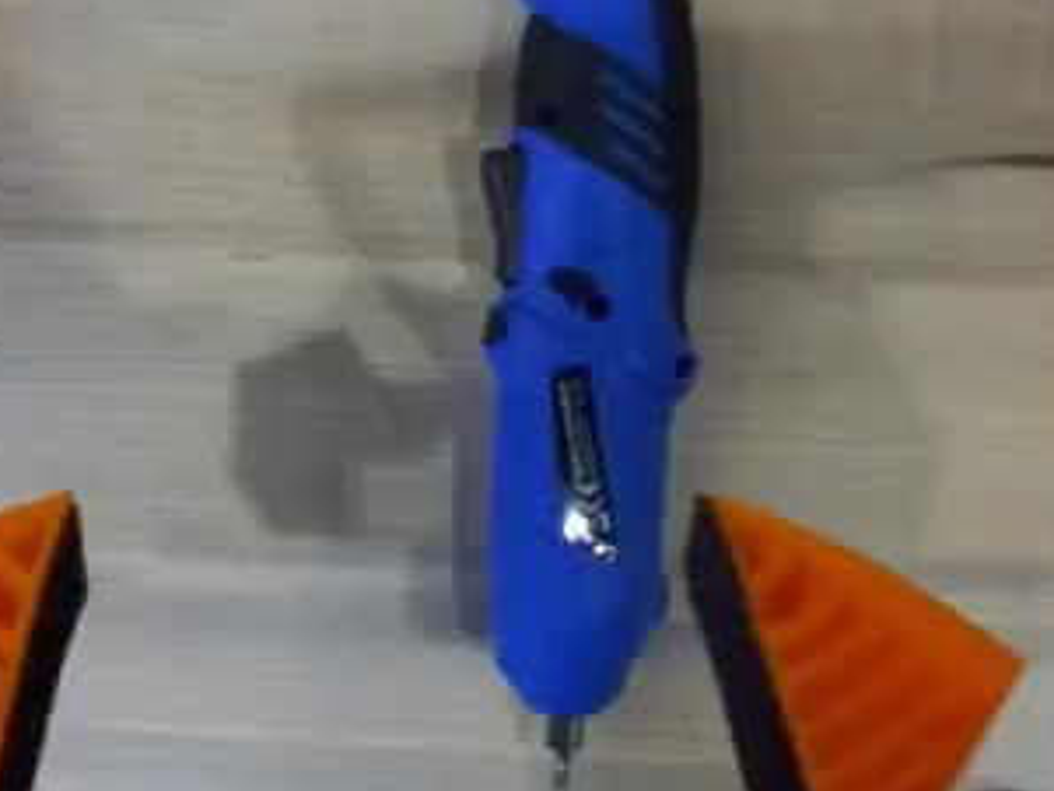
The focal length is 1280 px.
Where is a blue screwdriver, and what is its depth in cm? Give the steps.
Position in the image: (597, 166)
Endpoints: (488, 350), (691, 350)
Size in pixels = 691 − 488 = 203 px
True size ≈ 5.1 cm
Depth = focal length × true size / size in pixels = 1280 × 5.1 / 203 = 32.2 cm
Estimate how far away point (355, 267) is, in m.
0.354
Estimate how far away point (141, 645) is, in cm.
38.2
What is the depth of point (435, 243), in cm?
35.2
